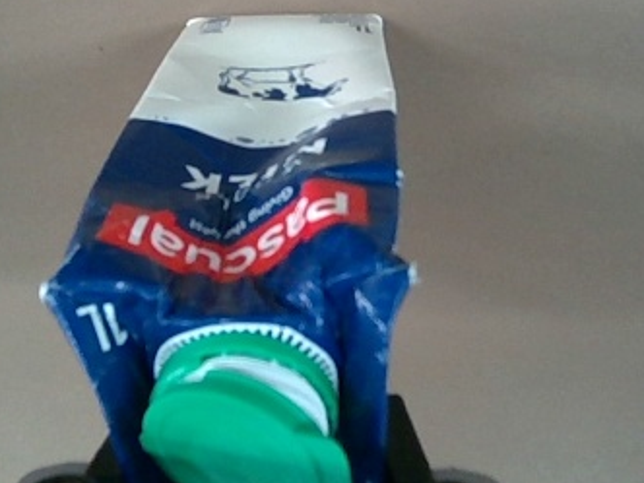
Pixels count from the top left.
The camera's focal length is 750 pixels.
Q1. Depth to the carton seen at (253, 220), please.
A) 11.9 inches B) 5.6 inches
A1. B

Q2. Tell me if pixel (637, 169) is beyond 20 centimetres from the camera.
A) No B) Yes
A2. B

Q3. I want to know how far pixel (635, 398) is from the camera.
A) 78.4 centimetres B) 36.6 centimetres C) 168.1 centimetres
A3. B

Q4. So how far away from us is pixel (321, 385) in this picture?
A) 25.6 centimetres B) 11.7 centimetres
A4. B

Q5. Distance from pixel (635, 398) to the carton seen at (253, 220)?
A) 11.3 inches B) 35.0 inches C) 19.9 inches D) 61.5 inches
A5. A

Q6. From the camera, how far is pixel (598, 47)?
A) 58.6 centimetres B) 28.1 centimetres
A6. B

